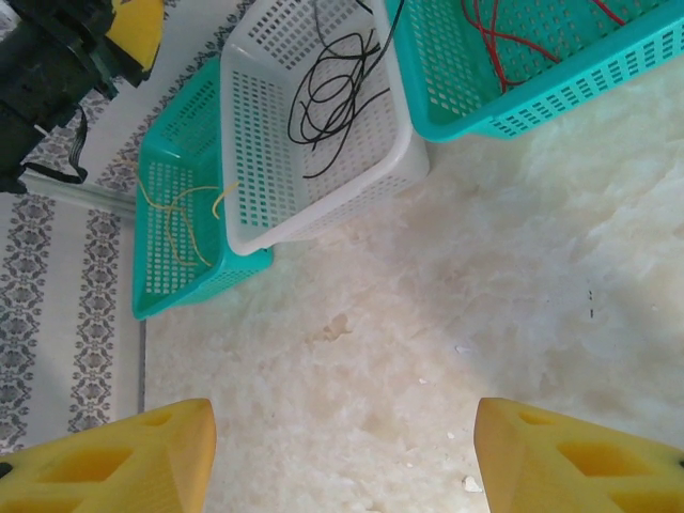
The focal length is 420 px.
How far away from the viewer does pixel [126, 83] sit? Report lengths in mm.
about 701 mm
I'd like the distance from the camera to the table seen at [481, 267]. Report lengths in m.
about 0.392 m
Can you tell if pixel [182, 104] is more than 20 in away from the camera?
yes
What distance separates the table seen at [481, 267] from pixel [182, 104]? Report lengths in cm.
about 56.2 cm
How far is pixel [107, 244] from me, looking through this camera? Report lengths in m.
about 0.935 m
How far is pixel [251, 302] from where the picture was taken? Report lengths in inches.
about 24.6 in
